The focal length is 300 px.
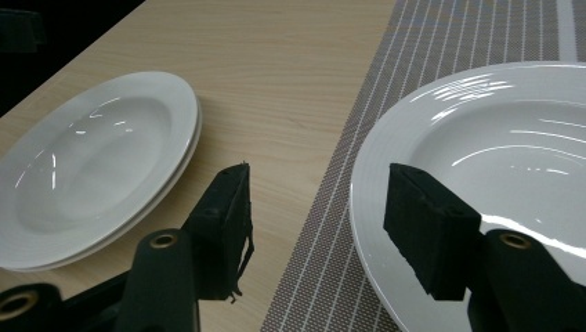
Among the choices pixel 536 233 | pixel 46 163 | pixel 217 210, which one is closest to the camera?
pixel 217 210

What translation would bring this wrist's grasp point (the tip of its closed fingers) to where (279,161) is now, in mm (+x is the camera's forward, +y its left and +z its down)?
(146, 20, -10)

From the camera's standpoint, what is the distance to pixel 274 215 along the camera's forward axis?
0.749ft

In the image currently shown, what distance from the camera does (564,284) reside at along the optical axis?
5.5cm

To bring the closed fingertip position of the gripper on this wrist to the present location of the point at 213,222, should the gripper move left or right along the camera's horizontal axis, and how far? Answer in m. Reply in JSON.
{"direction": "left", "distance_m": 0.027}

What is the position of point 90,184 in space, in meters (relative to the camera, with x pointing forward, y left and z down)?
(0.286, 0.194, 0.018)

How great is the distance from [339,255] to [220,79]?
25.3 cm

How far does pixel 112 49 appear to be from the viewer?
490mm

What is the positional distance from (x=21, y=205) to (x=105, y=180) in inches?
2.63

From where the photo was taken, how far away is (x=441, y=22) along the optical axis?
31.6 cm

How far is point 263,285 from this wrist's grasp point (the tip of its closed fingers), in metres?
0.12

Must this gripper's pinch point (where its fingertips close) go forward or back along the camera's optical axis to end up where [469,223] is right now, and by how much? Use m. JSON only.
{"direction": "back", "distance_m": 0.044}

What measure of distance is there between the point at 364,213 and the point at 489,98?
12.6cm

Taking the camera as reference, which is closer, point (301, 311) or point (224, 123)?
point (301, 311)

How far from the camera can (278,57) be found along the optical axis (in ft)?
1.16

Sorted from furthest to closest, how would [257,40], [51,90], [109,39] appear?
[109,39] > [51,90] > [257,40]

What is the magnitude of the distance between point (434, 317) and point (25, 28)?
300 mm

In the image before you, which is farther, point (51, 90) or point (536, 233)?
point (51, 90)

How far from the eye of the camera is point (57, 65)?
0.53 meters

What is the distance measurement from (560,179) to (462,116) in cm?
6.9

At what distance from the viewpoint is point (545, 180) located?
0.19 metres

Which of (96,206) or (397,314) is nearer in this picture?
(397,314)

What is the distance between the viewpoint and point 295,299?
7.39 inches

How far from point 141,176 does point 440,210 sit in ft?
0.88

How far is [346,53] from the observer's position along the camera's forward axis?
1.070ft

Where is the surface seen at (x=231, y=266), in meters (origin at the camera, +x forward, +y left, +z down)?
(0.076, 0.015, 0.025)

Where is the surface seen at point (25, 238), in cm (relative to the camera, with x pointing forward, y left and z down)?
(22.9, 20.5, 5.6)
